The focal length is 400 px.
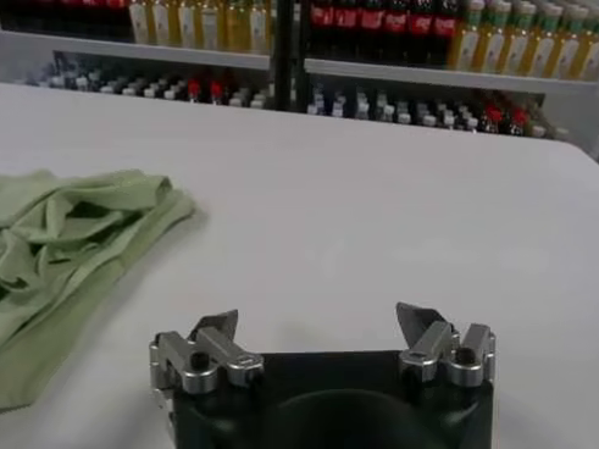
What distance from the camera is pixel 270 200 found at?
1.301 ft

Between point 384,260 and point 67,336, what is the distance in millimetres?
233

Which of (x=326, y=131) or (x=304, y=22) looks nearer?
(x=326, y=131)

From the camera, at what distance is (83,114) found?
21.52 inches

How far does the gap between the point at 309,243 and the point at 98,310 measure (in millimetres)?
167

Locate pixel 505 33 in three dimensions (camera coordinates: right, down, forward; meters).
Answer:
(0.594, -0.549, 1.146)

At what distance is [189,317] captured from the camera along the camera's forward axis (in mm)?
273

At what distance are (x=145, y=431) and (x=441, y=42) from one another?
1.28 m

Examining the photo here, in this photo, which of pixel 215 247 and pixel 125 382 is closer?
pixel 125 382

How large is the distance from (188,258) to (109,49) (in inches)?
46.12

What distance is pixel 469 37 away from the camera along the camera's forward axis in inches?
45.56

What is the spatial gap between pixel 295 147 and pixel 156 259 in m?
0.24

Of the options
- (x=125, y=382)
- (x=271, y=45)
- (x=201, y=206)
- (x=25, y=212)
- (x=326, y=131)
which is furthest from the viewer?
(x=271, y=45)

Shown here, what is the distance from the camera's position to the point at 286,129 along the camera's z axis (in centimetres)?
53.9

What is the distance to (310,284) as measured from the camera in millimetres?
305

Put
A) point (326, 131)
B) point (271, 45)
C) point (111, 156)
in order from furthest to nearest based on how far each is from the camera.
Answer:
point (271, 45) > point (326, 131) > point (111, 156)

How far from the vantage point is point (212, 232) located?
1.153 feet

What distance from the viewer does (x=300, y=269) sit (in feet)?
1.04

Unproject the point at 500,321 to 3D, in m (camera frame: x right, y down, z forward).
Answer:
(0.144, 0.069, 0.283)

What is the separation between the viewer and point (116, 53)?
123.9 cm

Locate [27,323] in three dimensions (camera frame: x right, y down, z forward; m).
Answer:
(-0.168, 0.061, 0.249)

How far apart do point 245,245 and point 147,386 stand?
5.43 inches
